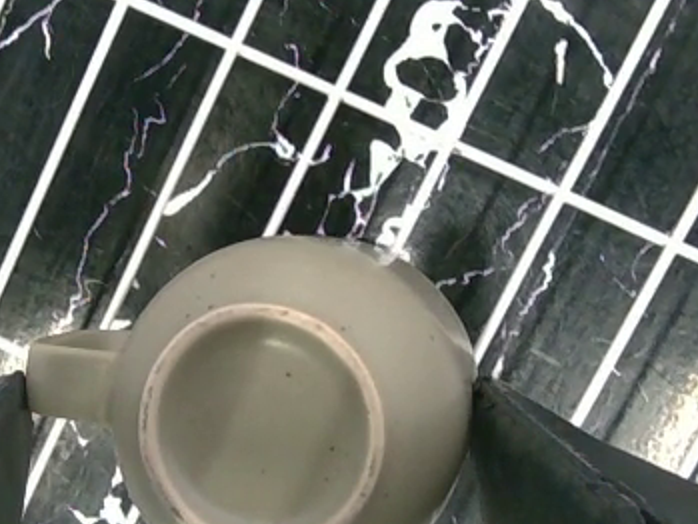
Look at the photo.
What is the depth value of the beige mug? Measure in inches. 4.7
